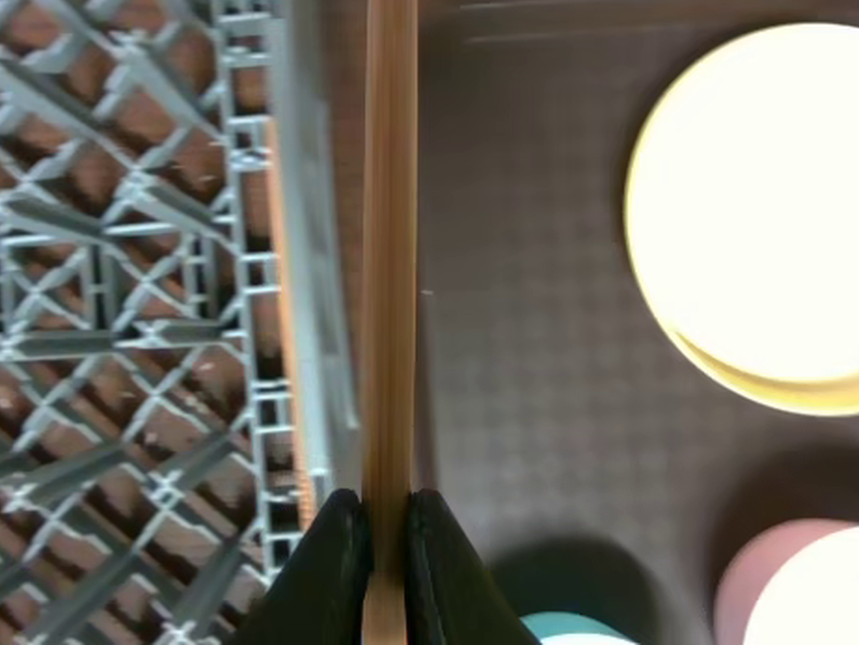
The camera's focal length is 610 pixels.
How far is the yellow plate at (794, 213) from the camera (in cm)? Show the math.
True size ≈ 18.2 cm
Opposite edges: (796, 25), (796, 411)
Size in the image = 411 − 25 = 386 px
Depth = focal length × true size ÷ size in the image = 610 × 18.2 ÷ 386 = 28.8 cm
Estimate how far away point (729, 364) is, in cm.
29.7
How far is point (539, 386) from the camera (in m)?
0.300
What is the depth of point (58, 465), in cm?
29.0
